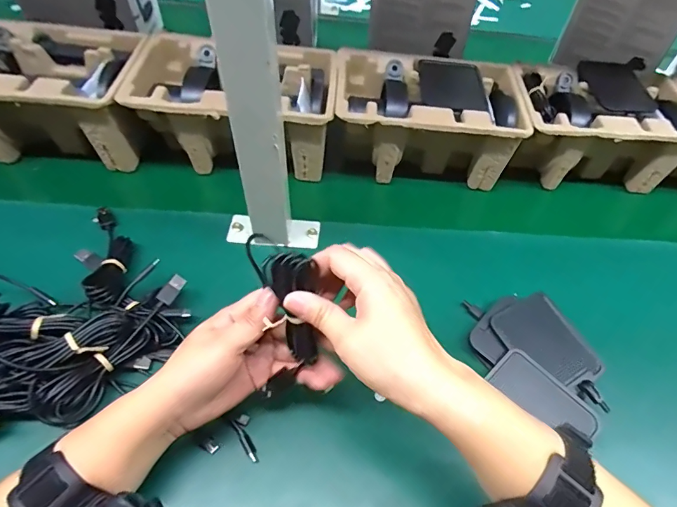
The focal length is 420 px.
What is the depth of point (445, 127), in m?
0.495
